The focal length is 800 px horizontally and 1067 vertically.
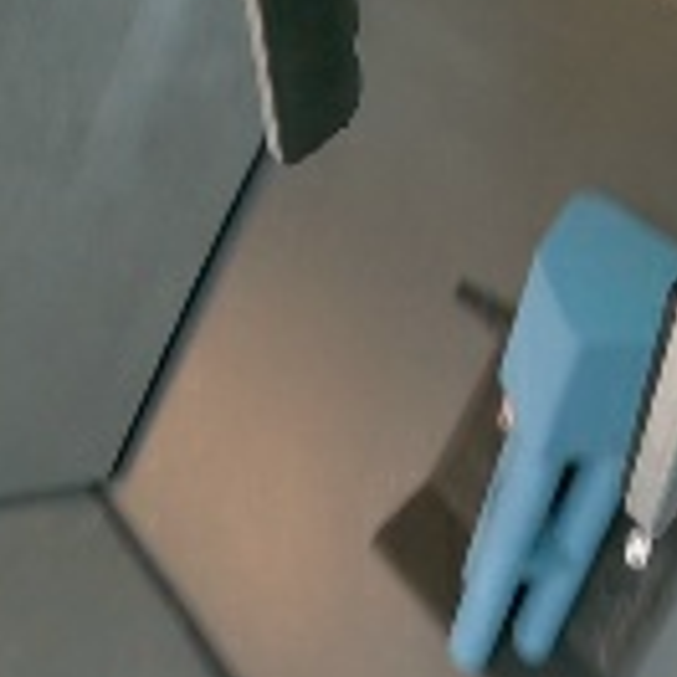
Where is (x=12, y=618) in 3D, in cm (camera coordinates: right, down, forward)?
(-18.6, 12.1, 47.4)

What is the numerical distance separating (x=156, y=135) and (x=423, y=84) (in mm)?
149

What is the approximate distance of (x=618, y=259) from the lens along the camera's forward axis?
26.1 cm

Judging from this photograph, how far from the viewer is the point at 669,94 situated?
0.36 meters

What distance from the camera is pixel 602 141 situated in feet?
1.22

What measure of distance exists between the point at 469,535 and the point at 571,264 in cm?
15.5

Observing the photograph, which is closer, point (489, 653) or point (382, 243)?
point (489, 653)

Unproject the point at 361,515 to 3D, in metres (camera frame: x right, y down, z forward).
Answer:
(0.013, 0.070, 0.421)

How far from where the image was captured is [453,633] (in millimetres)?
334

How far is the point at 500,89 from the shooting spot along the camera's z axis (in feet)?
1.32

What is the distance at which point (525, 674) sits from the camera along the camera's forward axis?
1.121 feet

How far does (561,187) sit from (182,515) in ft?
0.86

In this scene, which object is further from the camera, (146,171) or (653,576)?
(146,171)

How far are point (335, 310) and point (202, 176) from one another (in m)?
0.10

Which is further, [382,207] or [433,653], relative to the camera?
[382,207]

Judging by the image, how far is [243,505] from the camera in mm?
462

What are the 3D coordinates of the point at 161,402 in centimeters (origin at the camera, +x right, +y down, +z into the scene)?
(-10.6, 3.0, 50.0)

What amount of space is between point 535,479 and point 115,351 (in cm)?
29.4

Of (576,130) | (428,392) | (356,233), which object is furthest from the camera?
(356,233)

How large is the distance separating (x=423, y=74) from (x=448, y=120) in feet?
0.08

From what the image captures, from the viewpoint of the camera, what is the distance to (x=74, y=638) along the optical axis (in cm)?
46.6

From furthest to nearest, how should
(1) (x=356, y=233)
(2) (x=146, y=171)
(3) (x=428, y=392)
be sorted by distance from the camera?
(2) (x=146, y=171) > (1) (x=356, y=233) > (3) (x=428, y=392)

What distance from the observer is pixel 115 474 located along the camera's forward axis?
1.690 feet
